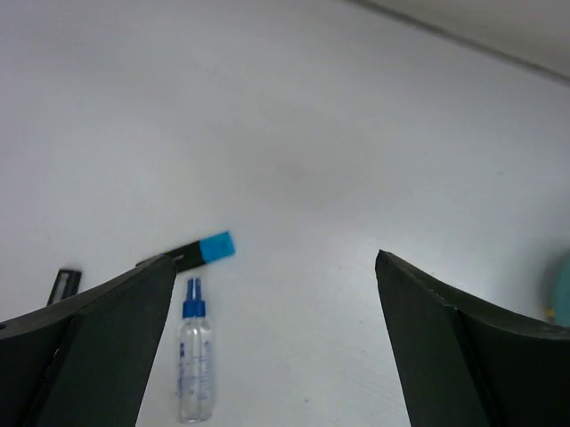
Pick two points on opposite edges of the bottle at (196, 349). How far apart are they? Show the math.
Real span: about 3.0 cm
Edges: (179, 350), (210, 349)
Span in pixels = sqrt((210 - 179)^2 + (350 - 349)^2) = 31 px
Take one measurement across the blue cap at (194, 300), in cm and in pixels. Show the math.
Real span: about 3.8 cm
Edges: (194, 277), (194, 317)
Span in pixels = 317 - 277 = 40 px
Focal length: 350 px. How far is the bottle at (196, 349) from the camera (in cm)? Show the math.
Depth = focal length * real span / span in pixels = 350 * 3.0 / 31 = 33.9 cm
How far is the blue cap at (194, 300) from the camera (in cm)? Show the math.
Depth = focal length * real span / span in pixels = 350 * 3.8 / 40 = 33.2 cm
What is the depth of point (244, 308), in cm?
35.9
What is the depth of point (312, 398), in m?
0.332
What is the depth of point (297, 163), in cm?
40.5
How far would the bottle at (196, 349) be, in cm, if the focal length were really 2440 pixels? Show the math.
Depth = focal length * real span / span in pixels = 2440 * 3.0 / 31 = 236.1 cm
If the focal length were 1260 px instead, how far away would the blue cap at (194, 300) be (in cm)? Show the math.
Depth = focal length * real span / span in pixels = 1260 * 3.8 / 40 = 119.7 cm
